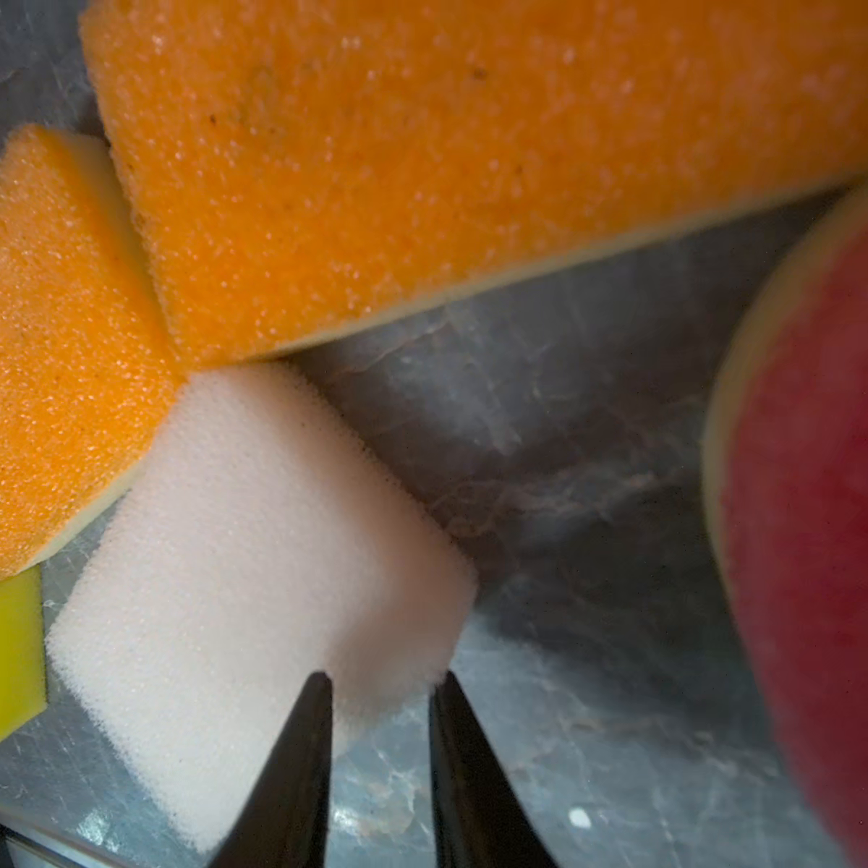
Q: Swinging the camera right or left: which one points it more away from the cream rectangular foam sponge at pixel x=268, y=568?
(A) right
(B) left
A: (A) right
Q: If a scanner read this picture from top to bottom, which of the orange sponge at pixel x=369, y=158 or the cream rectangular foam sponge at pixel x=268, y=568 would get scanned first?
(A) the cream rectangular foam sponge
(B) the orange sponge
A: (B) the orange sponge
